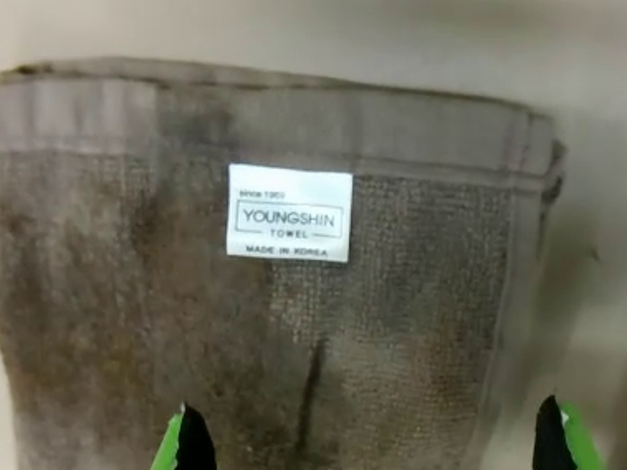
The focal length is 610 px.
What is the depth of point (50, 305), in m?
0.168
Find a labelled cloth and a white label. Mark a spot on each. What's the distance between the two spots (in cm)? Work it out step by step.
Labelled cloth: pixel (343, 384), depth ≈ 16.0 cm
White label: pixel (285, 212), depth ≈ 14.8 cm
Offset across the image ≈ 4.8 cm
Depth offset = 16.0 - 14.8 = 1.2 cm
Total distance = √(offset across the image² + depth offset²) = √(4.8² + 1.2²) = 4.9 cm
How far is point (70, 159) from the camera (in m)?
0.154
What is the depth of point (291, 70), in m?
0.152
